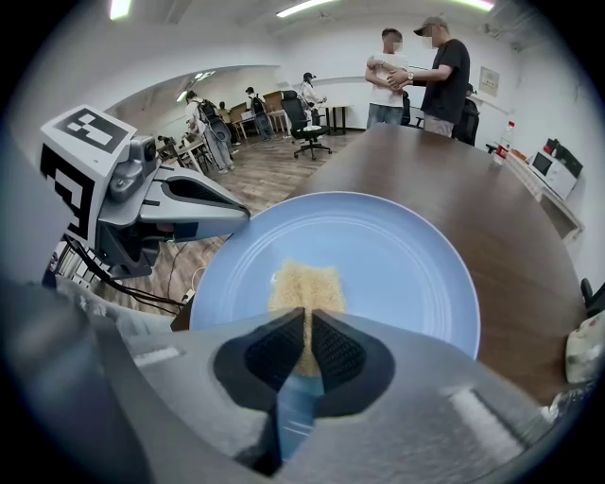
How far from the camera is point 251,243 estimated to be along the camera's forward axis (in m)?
0.17

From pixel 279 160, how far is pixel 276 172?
1.730 feet

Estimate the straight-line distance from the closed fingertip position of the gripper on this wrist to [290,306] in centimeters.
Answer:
2.0

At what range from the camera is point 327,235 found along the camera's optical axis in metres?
0.17

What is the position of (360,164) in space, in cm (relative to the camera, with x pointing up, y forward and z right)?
(17.1, 30.1, 12.8)

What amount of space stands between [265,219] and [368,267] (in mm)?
133

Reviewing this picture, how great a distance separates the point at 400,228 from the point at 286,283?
5.48 inches

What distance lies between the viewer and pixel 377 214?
6.44 inches

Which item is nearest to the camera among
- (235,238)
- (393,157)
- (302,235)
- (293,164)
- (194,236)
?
(194,236)

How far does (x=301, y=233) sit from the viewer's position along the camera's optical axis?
181 millimetres

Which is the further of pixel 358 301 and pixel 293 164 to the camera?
pixel 293 164

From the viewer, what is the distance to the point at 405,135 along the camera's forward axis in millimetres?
468

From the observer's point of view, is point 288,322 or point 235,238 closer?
point 288,322

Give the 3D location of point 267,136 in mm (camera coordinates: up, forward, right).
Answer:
(3120, 3772, -1155)

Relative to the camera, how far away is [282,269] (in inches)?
5.46

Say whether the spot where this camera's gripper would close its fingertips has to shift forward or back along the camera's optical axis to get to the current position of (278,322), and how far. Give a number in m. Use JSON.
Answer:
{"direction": "back", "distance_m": 0.022}

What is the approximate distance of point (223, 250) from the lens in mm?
148

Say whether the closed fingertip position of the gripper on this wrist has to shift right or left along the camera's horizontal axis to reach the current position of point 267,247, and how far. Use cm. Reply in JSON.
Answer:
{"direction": "left", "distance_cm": 3.9}

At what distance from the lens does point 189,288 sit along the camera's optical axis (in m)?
0.98

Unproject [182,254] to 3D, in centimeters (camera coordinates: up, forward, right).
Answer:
(-17.4, 124.4, -130.5)

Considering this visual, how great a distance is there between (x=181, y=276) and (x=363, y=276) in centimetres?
155.6

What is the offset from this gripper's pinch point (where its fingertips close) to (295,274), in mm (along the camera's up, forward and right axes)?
(18, 29, -3)

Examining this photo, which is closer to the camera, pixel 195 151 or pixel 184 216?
pixel 184 216

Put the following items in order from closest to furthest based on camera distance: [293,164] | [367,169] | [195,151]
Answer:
[367,169], [293,164], [195,151]

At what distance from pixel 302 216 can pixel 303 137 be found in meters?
2.47

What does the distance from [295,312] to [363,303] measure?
0.208 feet

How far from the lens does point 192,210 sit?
0.356 ft
